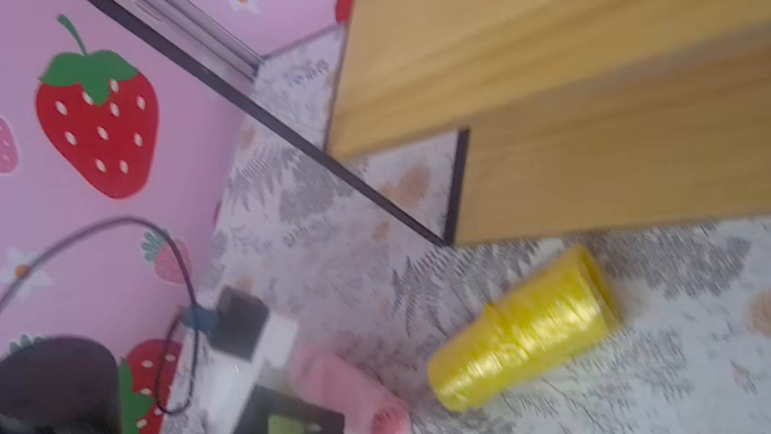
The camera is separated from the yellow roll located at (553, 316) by 39.6 cm.
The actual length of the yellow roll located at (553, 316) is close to 14.5 cm.
